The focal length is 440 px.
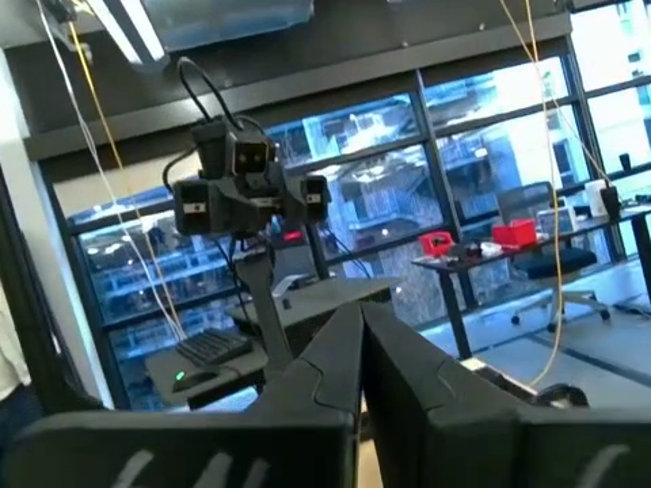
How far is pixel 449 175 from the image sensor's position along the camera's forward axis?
13.707 feet

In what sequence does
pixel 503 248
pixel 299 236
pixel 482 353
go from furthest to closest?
pixel 482 353 > pixel 503 248 > pixel 299 236

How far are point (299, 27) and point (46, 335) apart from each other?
12.141ft

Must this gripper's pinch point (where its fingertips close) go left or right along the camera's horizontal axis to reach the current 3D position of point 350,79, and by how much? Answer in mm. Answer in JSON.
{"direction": "right", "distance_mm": 210}

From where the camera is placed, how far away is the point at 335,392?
6.2 centimetres

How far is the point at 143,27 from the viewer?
2377 mm

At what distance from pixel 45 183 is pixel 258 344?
3256mm

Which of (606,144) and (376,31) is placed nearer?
(376,31)

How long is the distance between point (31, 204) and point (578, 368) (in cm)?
409.9

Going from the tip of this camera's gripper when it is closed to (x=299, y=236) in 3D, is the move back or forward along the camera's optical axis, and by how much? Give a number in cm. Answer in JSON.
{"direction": "forward", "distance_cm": 133.9}

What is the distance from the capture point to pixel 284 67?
149.19 inches

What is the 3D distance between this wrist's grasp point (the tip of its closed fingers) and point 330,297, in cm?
142.8

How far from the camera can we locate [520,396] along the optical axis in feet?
2.481

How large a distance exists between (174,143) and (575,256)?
11.527ft

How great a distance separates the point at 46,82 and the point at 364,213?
2.906 m

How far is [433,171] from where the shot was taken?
414.0cm

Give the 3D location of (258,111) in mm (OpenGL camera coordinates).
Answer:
(-599, 1180, -3913)

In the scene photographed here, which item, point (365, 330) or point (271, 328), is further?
point (271, 328)

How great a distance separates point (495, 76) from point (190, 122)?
9.436 ft

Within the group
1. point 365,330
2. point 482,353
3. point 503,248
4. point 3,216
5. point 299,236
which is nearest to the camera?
point 365,330

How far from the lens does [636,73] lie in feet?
14.326

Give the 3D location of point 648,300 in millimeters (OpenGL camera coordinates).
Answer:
(2539, -442, -3420)

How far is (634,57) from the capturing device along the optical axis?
435.9 cm

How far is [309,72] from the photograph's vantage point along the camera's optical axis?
150.09 inches

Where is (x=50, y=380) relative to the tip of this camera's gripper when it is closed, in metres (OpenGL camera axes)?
(-0.452, -0.201, -0.587)

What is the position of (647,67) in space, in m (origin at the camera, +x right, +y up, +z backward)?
(3.232, 1.778, -4.375)

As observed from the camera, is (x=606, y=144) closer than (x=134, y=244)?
No
